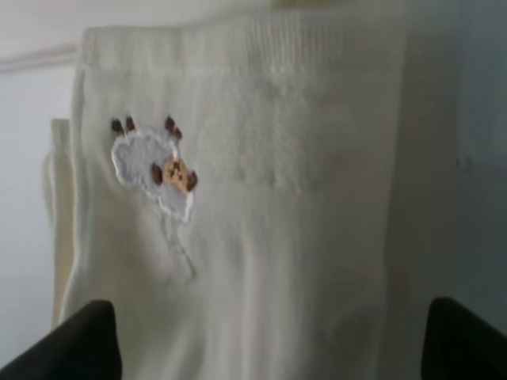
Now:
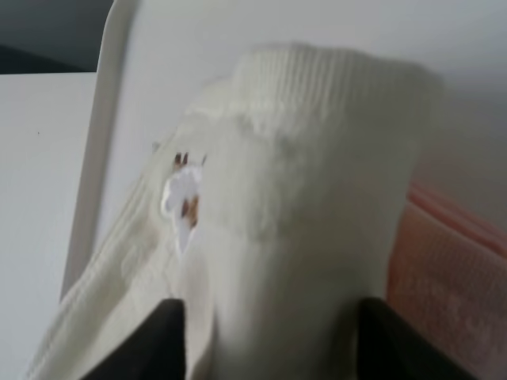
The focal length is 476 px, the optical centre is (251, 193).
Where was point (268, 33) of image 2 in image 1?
out of view
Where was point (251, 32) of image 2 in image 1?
out of view
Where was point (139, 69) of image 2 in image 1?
out of view
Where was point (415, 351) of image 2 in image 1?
on the gripper
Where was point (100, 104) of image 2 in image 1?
out of view
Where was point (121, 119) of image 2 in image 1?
out of view
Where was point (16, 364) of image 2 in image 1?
out of view
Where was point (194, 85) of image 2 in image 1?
out of view
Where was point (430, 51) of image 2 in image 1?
out of view
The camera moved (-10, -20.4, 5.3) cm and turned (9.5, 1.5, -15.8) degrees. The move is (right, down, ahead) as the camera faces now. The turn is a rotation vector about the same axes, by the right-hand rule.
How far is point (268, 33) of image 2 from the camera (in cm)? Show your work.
Match in image 1: out of view, so can't triangulate
Depth by eye ≈ 24.1 cm
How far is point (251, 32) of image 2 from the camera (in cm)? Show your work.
Match in image 1: out of view, so can't triangulate
Depth by eye ≈ 24.9 cm
